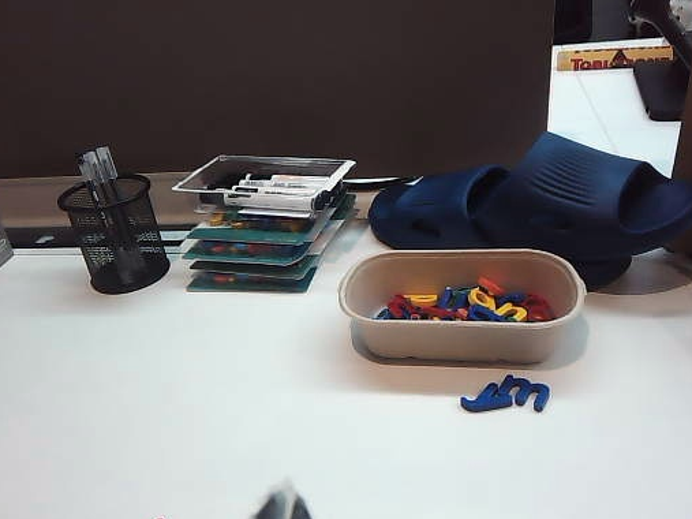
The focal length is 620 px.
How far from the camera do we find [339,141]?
2.479 feet

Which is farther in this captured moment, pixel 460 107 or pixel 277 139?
pixel 277 139

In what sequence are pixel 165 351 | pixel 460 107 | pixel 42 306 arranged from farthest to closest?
pixel 460 107 → pixel 42 306 → pixel 165 351

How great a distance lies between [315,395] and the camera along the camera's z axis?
0.47 meters

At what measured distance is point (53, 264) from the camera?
28.30 inches

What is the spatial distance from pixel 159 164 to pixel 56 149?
143 mm

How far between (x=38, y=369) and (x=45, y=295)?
0.14m

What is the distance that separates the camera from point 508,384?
0.45m

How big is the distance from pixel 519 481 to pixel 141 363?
32.4cm

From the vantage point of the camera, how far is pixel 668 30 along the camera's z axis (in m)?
0.59

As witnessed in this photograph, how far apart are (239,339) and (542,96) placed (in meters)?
0.42

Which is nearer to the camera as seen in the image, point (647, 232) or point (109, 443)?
point (109, 443)

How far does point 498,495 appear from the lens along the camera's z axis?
1.238 feet

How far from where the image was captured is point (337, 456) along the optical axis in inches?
16.45

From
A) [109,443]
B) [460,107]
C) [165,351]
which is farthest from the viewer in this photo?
[460,107]

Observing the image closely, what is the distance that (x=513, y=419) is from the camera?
0.43 m

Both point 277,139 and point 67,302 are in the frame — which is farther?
point 277,139

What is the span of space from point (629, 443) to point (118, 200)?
1.735 ft

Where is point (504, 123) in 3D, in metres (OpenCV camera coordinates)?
(0.180, -0.154, 0.710)

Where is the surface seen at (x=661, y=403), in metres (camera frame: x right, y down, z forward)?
(0.217, 0.099, 0.429)

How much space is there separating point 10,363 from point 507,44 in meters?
0.58

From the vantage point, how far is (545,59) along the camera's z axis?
668 millimetres

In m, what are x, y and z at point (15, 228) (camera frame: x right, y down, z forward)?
(-0.440, -0.041, 0.831)
